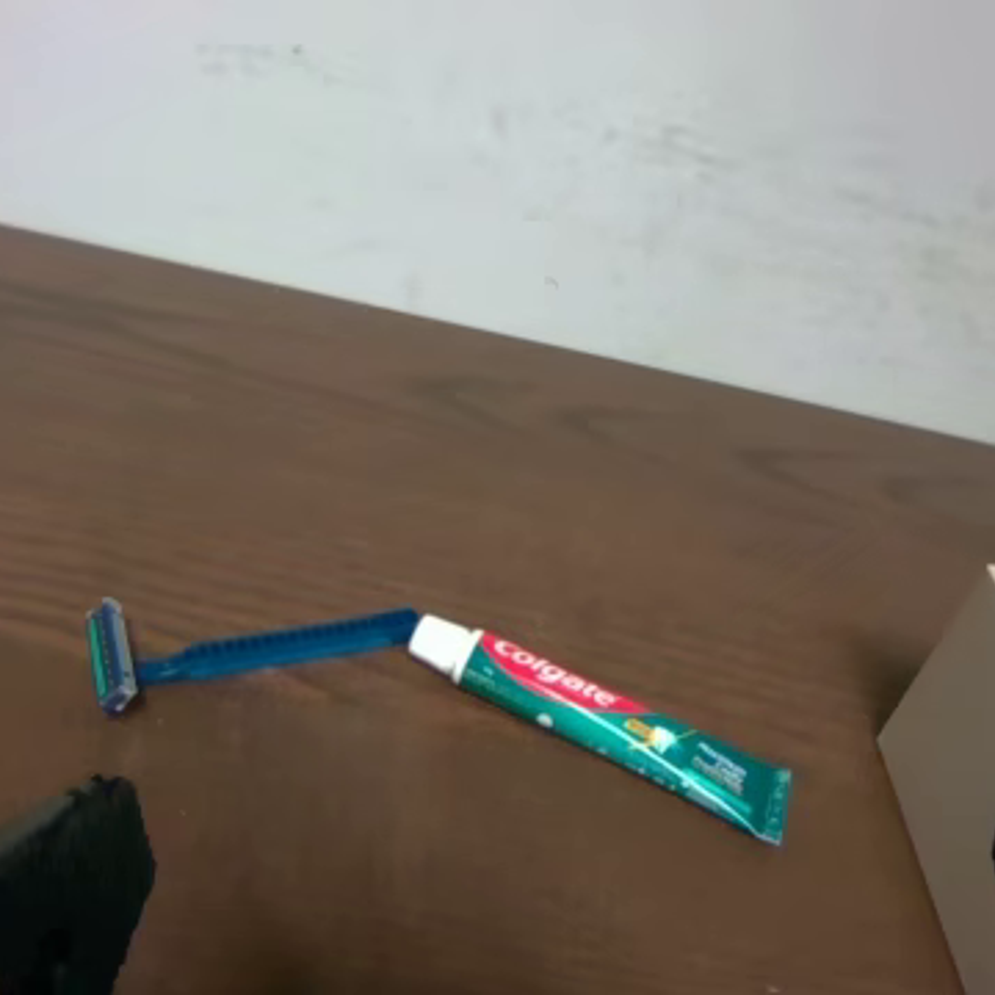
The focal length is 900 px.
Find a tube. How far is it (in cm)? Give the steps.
Location: (650, 744)
Edge pixels: (418, 626), (786, 810)
Size in the image = sqrt((786 - 418)^2 + (810 - 626)^2) = 411 px
Actual size ≈ 14.6 cm
Depth = focal length * actual size / size in the image = 900 * 14.6 / 411 = 32.0 cm
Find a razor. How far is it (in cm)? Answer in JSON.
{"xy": [258, 650], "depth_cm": 32.3}
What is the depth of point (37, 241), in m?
0.570
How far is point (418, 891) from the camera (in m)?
0.263
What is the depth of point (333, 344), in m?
0.545
